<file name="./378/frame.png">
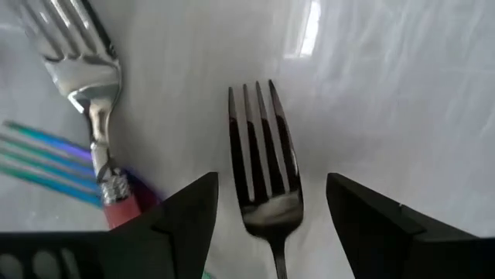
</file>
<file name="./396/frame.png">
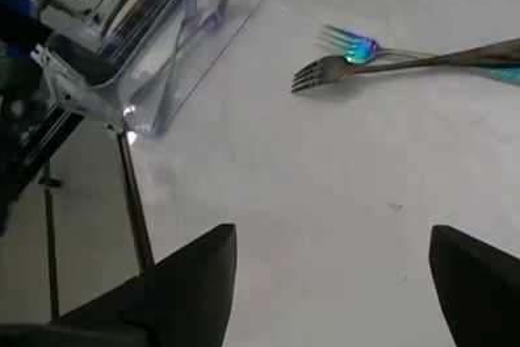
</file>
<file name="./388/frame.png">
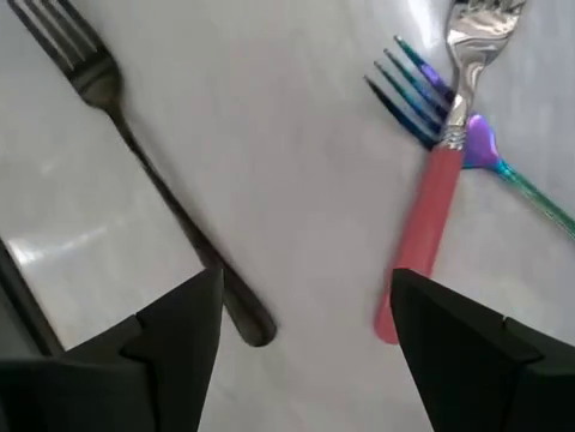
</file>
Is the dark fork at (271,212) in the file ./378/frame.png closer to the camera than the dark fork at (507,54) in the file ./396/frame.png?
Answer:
yes
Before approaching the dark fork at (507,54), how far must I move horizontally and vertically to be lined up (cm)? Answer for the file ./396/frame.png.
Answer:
right: 12.3, up: 3.1
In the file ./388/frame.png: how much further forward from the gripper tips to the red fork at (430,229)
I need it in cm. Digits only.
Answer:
6.7
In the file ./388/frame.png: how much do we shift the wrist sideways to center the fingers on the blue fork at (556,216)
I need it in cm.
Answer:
right: 11.7
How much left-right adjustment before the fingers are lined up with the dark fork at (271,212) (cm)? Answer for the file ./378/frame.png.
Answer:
left: 0.3
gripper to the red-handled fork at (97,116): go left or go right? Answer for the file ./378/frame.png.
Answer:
left
